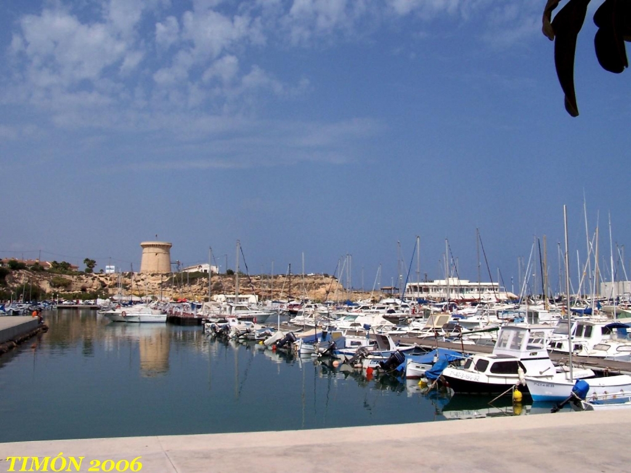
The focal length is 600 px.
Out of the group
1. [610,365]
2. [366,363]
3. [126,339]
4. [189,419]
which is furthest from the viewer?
[126,339]

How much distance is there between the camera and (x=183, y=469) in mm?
6188

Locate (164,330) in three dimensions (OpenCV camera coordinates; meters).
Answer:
(-14.57, 9.09, 58.12)

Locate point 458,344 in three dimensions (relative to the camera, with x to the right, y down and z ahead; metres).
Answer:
(7.49, 5.66, 31.44)

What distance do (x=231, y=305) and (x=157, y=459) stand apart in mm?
59970

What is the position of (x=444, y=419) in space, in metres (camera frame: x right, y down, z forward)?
(4.00, 5.67, 18.64)

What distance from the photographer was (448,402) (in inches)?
834

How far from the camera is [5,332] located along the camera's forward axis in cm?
3881

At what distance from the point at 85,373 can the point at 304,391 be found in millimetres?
12026

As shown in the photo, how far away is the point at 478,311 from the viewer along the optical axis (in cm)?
5128

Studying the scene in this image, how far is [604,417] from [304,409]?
1277cm

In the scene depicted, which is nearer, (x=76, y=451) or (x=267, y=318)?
(x=76, y=451)

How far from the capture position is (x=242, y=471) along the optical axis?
6199 millimetres

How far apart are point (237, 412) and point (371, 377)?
8.23 metres

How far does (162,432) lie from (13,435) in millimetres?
4059

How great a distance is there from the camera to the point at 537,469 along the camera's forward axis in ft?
21.2

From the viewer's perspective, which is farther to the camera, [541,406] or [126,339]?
[126,339]

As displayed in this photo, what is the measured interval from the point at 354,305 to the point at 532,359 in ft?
154

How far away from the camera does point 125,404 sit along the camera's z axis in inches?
851

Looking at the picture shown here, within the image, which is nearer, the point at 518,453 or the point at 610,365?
the point at 518,453

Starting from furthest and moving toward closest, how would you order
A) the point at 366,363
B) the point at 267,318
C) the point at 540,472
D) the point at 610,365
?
the point at 267,318 → the point at 366,363 → the point at 610,365 → the point at 540,472

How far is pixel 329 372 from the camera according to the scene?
28891 mm

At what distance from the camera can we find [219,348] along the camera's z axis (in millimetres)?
41562
